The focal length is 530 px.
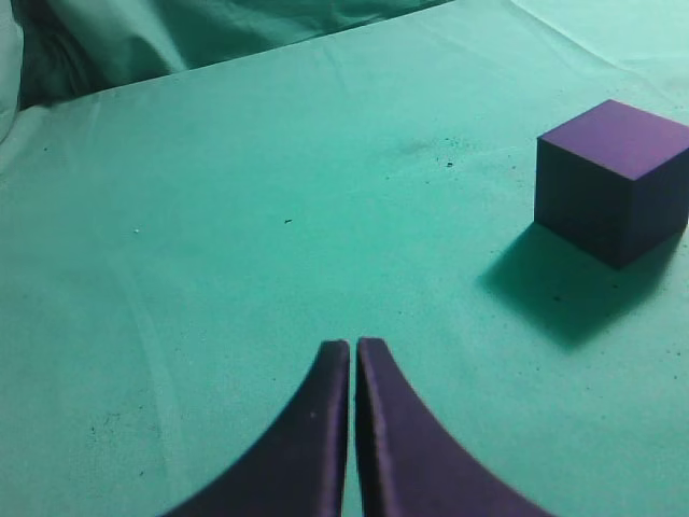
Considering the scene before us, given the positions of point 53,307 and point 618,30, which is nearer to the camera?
point 53,307

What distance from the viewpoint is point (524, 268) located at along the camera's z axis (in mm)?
302

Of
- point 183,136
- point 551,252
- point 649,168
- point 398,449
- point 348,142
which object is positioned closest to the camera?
point 398,449

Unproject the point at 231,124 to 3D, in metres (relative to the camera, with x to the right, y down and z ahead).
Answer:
(-0.111, -0.115, 0.525)

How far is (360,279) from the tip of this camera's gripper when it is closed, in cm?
20.4

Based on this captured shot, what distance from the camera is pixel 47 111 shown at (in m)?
0.644

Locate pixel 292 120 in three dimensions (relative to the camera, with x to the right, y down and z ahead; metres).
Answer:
(-0.050, -0.115, 0.506)

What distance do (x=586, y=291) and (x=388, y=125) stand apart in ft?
0.774

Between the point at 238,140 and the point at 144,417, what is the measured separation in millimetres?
287

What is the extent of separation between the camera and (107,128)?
22.48 inches

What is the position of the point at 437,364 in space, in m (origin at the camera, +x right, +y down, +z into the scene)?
(0.047, 0.062, 0.266)

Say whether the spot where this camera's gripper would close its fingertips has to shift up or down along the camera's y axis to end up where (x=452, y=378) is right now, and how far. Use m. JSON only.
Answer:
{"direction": "down", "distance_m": 0.035}

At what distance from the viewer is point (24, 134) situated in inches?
23.53

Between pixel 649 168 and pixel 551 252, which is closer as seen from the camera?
pixel 649 168

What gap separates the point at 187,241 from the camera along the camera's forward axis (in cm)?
39.2

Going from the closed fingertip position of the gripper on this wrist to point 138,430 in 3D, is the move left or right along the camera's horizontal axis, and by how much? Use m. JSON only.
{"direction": "left", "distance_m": 0.109}

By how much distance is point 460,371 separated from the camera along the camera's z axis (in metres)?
0.261

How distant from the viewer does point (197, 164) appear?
479mm

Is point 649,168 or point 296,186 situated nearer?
point 649,168

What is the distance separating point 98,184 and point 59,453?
0.274 metres

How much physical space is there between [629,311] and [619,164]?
73mm

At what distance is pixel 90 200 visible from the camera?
0.465m

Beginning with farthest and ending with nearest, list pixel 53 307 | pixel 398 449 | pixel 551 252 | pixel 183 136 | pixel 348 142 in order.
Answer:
pixel 183 136
pixel 348 142
pixel 53 307
pixel 551 252
pixel 398 449

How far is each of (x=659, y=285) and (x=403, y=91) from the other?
299mm

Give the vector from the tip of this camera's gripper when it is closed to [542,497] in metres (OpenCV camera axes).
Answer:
(0.075, 0.069, 0.090)

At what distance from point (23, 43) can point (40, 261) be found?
1.142 ft

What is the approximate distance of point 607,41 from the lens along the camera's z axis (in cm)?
48.8
